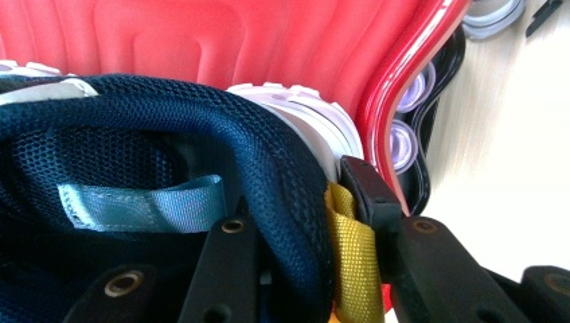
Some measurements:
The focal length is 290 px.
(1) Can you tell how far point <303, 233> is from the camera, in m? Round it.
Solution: 0.07 meters.
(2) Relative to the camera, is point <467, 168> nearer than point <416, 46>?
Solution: No.
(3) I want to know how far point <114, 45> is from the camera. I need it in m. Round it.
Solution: 0.16 meters.
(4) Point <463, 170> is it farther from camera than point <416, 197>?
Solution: Yes.
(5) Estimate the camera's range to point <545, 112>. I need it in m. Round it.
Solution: 0.37 meters.
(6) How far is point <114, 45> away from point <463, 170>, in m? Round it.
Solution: 0.44 meters.
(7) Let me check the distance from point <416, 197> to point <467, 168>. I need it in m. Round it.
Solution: 0.12 meters.
